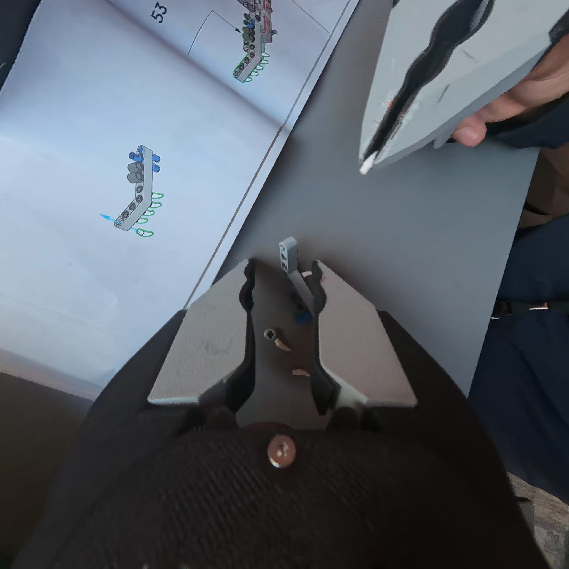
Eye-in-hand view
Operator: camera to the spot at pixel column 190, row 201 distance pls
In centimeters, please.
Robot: Its depth is about 13.6 centimeters.
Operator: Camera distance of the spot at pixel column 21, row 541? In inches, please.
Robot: The camera is 4.3 inches from the spot at pixel column 21, row 541.
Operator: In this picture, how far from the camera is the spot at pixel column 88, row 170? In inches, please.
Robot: The spot at pixel column 88, row 170 sits about 4.8 inches away.
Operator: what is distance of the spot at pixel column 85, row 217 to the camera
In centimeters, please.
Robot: 12.3 centimeters.
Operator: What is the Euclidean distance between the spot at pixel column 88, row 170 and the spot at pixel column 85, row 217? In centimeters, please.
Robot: Approximately 2.5 centimeters.
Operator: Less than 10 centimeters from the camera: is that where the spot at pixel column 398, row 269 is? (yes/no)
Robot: No.
